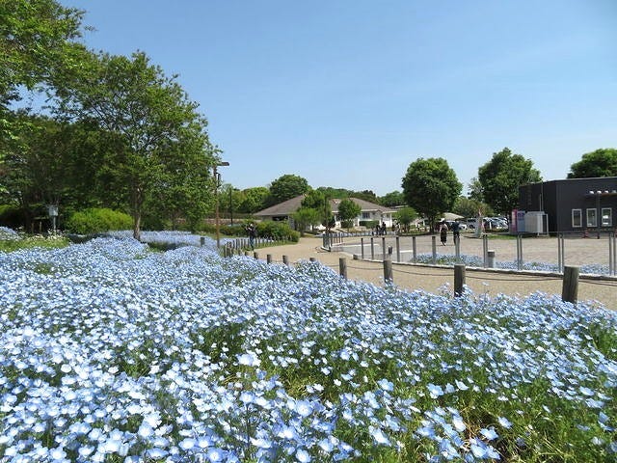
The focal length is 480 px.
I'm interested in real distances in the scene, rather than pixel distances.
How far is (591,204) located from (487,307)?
3628 cm

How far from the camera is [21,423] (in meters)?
2.45

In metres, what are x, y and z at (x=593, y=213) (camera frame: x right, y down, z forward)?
(21.61, -1.35, 36.22)

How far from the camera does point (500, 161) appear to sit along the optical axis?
167 feet

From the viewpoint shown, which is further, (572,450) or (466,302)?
(466,302)

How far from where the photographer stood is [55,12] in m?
19.1

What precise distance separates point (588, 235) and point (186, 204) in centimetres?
2599

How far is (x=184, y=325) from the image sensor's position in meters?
4.54

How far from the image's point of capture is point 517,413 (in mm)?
3084

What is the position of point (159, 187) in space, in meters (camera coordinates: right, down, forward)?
(-7.32, -2.16, 23.47)

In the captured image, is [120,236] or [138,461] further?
[120,236]

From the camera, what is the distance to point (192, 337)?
450 cm

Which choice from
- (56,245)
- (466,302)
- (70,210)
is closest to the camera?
(466,302)

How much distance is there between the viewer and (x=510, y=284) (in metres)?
11.4

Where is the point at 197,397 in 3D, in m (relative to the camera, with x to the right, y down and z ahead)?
(-0.66, 0.99, 2.84)

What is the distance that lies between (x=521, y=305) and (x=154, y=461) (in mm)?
4786

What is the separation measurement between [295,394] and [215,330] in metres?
1.19

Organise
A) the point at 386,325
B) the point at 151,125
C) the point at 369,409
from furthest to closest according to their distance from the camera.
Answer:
the point at 151,125, the point at 386,325, the point at 369,409

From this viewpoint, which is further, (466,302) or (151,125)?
(151,125)

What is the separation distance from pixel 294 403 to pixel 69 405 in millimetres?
1180

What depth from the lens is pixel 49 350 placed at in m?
3.41

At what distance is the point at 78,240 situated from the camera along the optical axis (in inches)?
901

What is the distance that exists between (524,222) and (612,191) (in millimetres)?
6823
